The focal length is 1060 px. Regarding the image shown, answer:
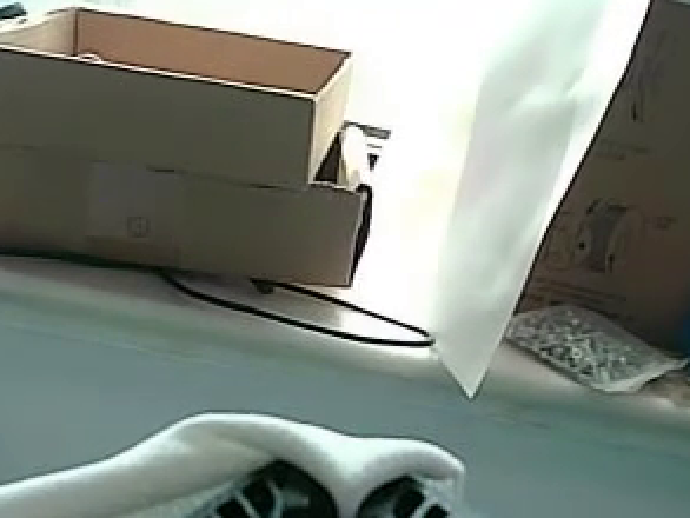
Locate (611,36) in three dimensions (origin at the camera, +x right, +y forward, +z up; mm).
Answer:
(93, 369, 78)

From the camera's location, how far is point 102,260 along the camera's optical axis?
48.5 centimetres

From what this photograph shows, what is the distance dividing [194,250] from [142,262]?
24mm

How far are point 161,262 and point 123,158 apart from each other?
4.9 centimetres

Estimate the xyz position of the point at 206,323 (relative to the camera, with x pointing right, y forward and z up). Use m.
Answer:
(-0.060, 0.464, -0.028)

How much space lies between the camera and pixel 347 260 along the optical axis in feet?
1.589

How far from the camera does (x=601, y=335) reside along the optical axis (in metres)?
0.488

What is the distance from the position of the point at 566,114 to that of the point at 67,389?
10.16 inches

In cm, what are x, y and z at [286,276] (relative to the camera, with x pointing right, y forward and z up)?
(-2.7, 48.8, -0.8)

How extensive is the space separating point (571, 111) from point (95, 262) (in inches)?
8.99

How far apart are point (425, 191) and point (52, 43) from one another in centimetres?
21.9

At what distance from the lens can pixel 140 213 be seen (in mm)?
475

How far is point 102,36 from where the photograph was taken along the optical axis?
646 mm

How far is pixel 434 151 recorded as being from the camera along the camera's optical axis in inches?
20.33

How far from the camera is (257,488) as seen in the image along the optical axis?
12.4 centimetres

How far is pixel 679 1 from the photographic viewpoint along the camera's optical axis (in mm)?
460

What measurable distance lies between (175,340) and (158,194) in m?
0.064

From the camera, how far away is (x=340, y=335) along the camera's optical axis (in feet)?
1.531
